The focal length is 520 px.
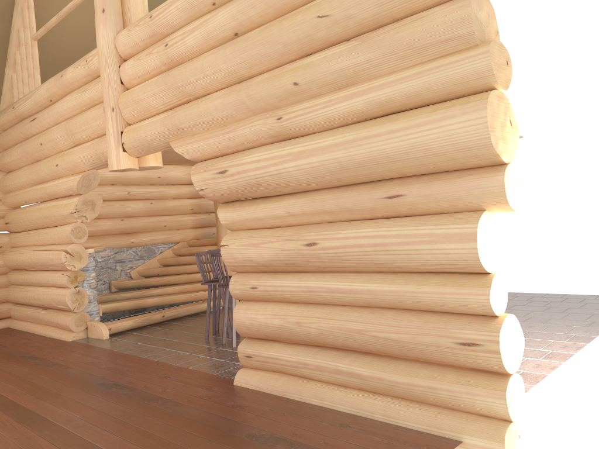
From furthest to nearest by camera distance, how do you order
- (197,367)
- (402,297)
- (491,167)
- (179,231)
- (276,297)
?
(179,231), (197,367), (276,297), (402,297), (491,167)

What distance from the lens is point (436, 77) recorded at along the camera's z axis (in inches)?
149

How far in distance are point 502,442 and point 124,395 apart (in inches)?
149

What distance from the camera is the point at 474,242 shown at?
360 centimetres

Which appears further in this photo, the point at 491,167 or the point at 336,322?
the point at 336,322

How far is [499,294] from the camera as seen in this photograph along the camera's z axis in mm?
3693

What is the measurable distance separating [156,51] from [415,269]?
14.3ft

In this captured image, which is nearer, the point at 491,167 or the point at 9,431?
the point at 491,167

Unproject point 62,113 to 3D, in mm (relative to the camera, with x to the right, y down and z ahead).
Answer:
(-3916, -1830, 8565)

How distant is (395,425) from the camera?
408 centimetres

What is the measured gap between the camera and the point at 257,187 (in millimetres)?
5204

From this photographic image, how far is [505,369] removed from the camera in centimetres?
356

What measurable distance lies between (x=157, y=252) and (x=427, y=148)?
8.71 metres

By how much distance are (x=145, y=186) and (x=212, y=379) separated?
6.41 metres

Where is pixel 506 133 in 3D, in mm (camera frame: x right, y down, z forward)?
(1462, -643, 3667)

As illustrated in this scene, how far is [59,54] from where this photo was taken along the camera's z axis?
35.7 feet

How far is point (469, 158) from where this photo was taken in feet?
12.1

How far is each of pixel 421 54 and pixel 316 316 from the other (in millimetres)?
2399

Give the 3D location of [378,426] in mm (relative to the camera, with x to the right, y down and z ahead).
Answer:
(621, 1596, 4097)

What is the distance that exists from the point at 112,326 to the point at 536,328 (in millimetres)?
6571

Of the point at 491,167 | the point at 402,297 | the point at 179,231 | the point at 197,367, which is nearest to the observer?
the point at 491,167

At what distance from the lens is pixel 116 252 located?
35.1ft
